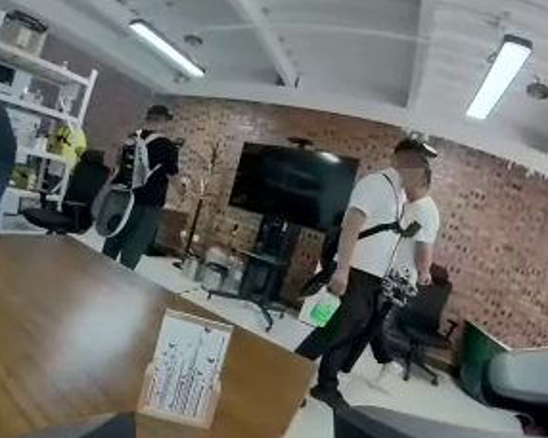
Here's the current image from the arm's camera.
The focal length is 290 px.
**Question:** how far is point column 167, row 50 from point column 468, row 159 in real life
Measure in feet. Reply in plain English.
**Answer:** Somewhere around 11.7 feet.

**Question:** Which is the closer of the two, point column 468, row 159 or point column 159, row 146? Reply in plain English.
**Answer:** Point column 159, row 146 is the nearer one.

**Question:** How far is point column 259, row 219 to point column 100, row 305? Measure in feet. Reply in plain English.
**Answer:** approx 9.7 feet

**Question:** What's the distance from my viewpoint to point column 100, row 305? Measure in feet. Reply in plain English.
**Answer:** Depth: 1.8 feet.

**Question:** Tell me how far into the scene point column 259, row 219 sits, measured from the camera. Measure in feet. Reply in plain English.
**Answer:** I'd say 11.4 feet.

**Question:** distance from point column 133, row 173 to point column 242, row 431? Measure in feet. Reply in plain English.
**Answer:** Somewhere around 7.7 feet.

**Question:** What distance separates point column 167, row 50 from the camera? Measure in feet. Reply in plain English.
**Answer:** Roughly 9.8 feet from the viewpoint.

